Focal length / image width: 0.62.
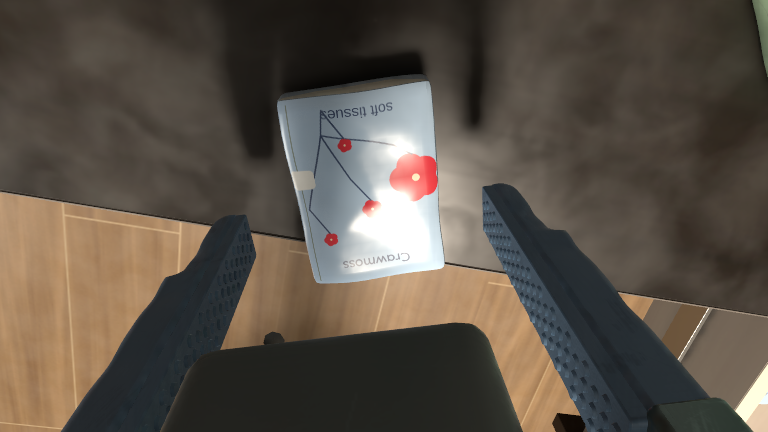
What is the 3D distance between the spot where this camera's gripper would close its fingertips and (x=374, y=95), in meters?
0.045

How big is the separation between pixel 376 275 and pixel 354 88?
78mm

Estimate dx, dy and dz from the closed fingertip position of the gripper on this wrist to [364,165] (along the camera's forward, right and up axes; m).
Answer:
(0.014, -0.001, 0.021)

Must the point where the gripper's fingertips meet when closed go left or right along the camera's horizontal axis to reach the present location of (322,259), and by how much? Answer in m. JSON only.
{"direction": "left", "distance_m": 0.020}

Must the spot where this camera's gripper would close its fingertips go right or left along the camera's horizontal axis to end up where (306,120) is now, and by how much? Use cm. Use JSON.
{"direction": "left", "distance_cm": 2.2}

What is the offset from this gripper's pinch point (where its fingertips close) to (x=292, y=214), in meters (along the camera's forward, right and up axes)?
(0.045, -0.035, 0.003)

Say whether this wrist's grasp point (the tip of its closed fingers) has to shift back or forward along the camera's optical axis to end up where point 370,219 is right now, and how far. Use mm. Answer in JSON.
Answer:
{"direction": "forward", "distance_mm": 24}

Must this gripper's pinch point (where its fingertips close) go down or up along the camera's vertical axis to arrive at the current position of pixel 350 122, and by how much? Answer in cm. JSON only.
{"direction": "up", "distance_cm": 3.6}

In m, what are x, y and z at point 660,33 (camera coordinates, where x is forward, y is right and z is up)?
(0.189, 0.109, 0.072)

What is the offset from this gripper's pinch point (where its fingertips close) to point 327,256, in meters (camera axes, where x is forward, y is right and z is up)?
(0.030, -0.017, -0.015)

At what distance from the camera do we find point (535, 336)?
851 mm

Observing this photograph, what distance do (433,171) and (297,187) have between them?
5.3 centimetres

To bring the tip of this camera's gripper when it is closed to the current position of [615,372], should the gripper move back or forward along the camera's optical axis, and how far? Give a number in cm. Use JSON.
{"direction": "back", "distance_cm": 8.5}

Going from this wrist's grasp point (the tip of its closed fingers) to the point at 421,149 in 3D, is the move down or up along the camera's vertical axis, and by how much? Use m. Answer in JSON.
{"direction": "up", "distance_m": 0.027}

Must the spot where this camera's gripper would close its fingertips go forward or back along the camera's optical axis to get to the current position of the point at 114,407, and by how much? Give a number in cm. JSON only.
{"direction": "back", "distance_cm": 8.1}

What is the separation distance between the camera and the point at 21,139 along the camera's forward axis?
19.3 cm

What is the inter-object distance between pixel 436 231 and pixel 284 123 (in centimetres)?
7.3

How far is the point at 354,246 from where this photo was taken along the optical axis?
0.198 m

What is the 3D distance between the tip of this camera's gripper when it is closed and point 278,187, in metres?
0.057

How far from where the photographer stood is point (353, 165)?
183 mm
